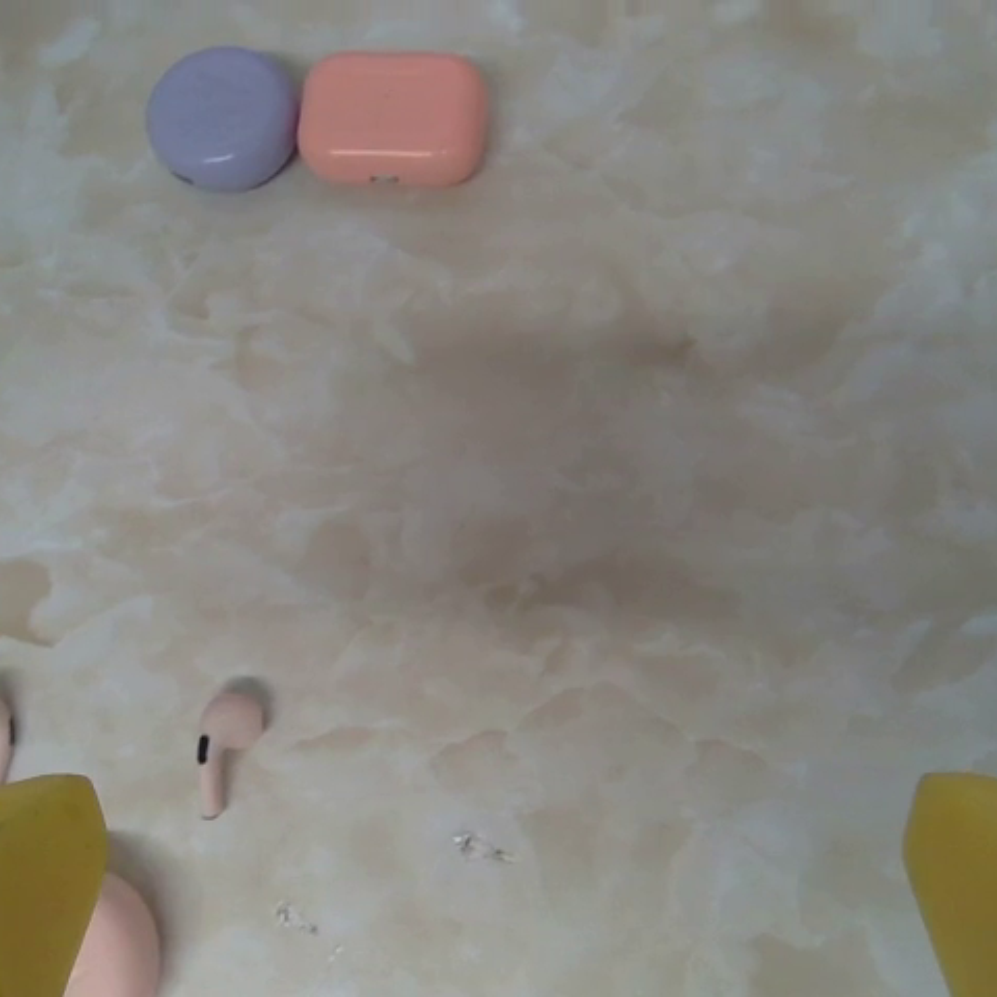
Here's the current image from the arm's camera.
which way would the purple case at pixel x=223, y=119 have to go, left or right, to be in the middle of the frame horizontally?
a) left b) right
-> b
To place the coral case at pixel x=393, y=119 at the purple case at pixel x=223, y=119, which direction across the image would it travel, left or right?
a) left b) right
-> a
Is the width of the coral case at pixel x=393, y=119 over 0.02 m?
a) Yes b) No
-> a
